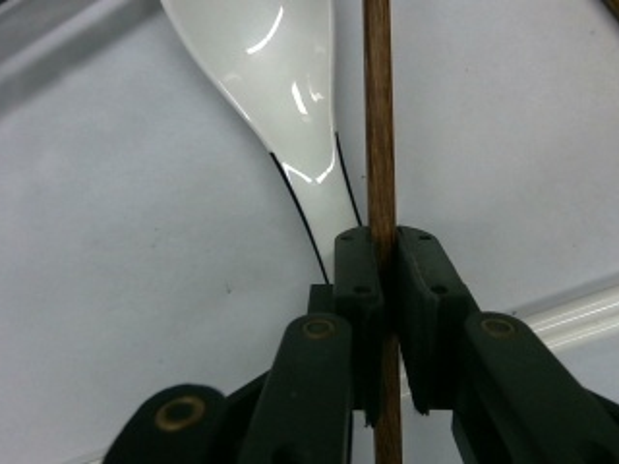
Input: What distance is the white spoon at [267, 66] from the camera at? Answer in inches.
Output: 4.6 in
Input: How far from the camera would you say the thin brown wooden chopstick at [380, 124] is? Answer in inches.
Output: 3.9 in
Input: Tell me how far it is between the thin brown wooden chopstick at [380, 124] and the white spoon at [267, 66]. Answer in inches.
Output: 1.5 in
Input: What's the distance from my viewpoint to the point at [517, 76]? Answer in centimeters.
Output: 12.3 cm
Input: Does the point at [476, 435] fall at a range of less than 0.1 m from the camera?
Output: Yes
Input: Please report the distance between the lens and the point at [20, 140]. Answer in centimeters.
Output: 12.6 cm
